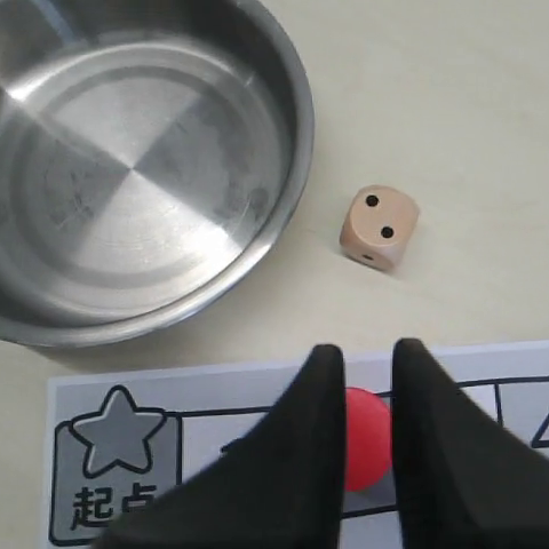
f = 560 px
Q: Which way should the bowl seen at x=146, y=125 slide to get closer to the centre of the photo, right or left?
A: right
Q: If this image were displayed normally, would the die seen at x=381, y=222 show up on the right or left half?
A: right
